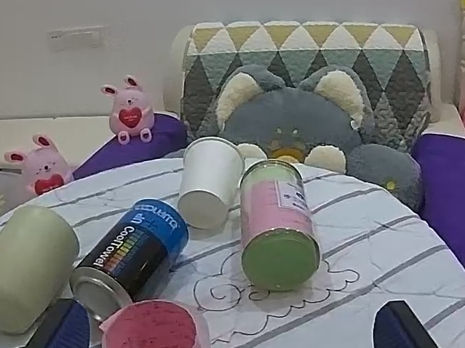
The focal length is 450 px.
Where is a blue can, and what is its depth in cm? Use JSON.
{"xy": [126, 268], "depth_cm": 34.3}
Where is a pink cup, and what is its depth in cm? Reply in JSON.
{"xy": [154, 344], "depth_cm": 26.6}
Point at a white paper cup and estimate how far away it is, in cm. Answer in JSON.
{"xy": [215, 166], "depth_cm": 48.1}
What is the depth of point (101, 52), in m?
1.46
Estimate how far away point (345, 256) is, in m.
0.41
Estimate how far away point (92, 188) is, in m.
0.57
